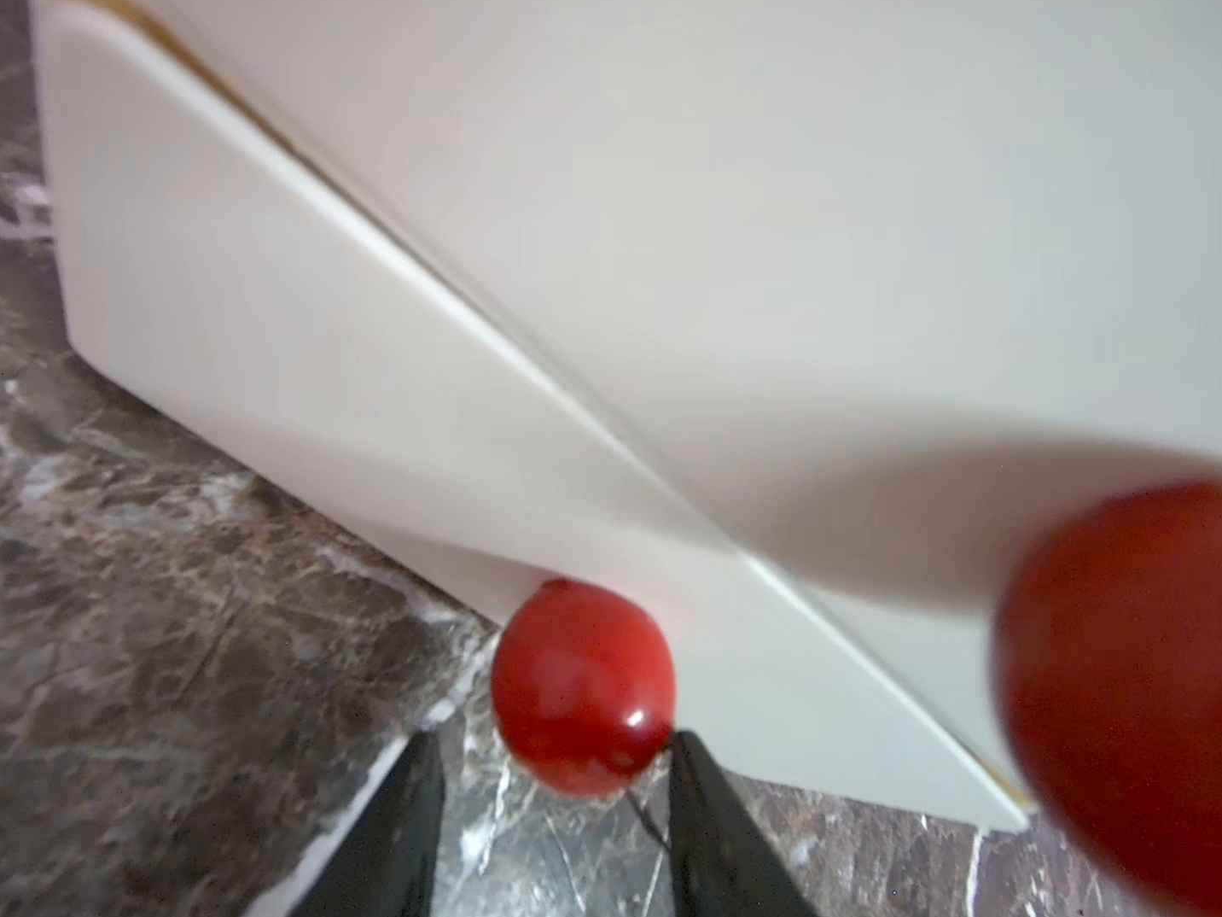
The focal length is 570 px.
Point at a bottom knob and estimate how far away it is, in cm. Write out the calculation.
Pixel: (584, 689)
Edge pixels: (508, 624), (659, 753)
Size in the image = sqrt((659 - 508)^2 + (753 - 624)^2) = 199 px
Physical size: about 3.0 cm
Depth = focal length * physical size / size in the image = 570 * 3.0 / 199 = 8.6 cm
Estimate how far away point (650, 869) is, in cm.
14.1
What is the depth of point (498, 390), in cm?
6.7
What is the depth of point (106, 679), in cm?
8.9
